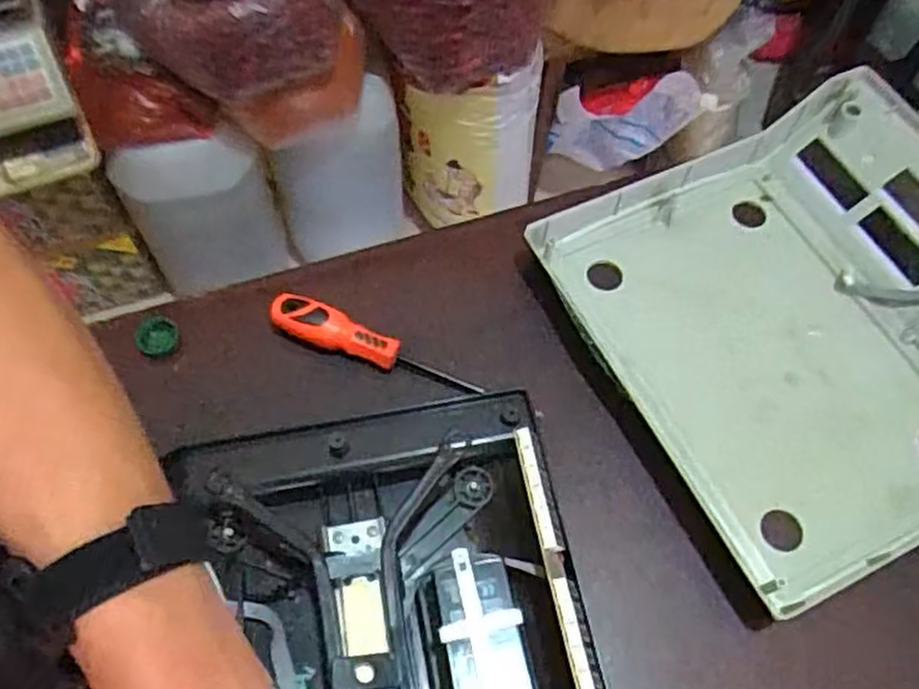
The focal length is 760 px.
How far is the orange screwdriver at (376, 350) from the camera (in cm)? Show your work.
Edge pixels: (269, 305), (486, 393)
Actual span parallel to the image plane ≈ 18.2 cm
Span in the image = √((486 - 269)² + (393 - 305)²) = 234 px
Depth = focal length · actual span / span in the image = 760 · 18.2 / 234 = 59.1 cm
